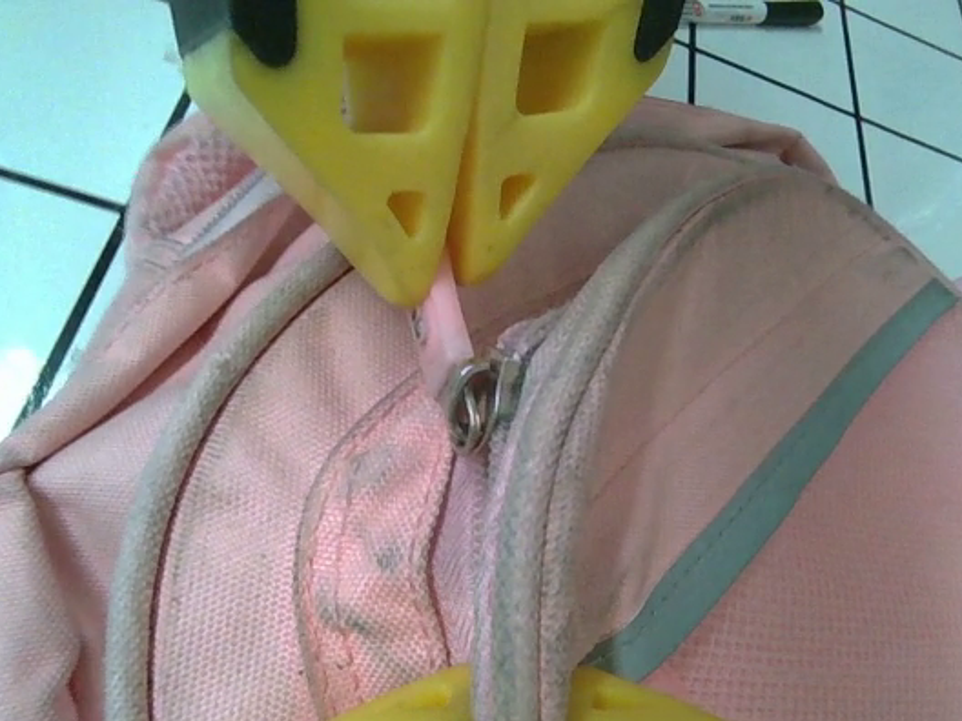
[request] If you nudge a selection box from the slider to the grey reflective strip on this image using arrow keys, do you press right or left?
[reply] right
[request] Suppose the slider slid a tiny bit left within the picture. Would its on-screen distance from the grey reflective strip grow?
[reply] yes
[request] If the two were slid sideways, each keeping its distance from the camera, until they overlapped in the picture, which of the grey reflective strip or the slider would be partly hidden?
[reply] the grey reflective strip
